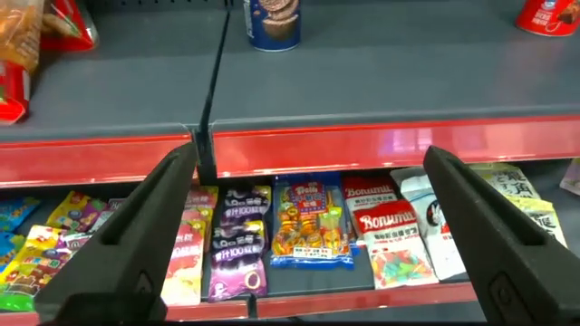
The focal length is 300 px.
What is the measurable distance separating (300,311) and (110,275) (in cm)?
55.4

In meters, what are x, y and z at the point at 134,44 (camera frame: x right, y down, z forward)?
(-0.198, -0.156, 0.372)

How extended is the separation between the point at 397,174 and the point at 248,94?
50.0cm

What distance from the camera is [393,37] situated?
373mm

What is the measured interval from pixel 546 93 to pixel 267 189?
20.50 inches

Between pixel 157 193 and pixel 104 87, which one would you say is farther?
pixel 104 87

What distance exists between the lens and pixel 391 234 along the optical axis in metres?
0.590

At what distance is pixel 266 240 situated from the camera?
2.000 feet

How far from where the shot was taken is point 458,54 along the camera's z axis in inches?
13.39

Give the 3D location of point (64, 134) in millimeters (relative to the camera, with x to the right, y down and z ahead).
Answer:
(-194, -29, 253)

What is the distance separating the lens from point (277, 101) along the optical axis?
27.4 centimetres

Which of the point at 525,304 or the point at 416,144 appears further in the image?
the point at 416,144

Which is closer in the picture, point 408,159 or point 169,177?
point 169,177

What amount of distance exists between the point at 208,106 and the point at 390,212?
18.23 inches

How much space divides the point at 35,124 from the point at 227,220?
0.422 meters

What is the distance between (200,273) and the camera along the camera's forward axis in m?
0.557

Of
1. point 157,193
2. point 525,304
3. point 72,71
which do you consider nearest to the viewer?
point 525,304

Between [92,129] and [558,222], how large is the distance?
0.879 m

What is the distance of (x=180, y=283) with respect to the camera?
0.547 meters

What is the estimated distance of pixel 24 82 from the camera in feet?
0.965

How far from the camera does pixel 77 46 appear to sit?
368mm

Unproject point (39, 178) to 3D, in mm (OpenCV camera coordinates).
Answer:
(-225, 9, 264)

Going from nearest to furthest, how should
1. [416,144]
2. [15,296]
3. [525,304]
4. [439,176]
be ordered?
[525,304] → [439,176] → [416,144] → [15,296]
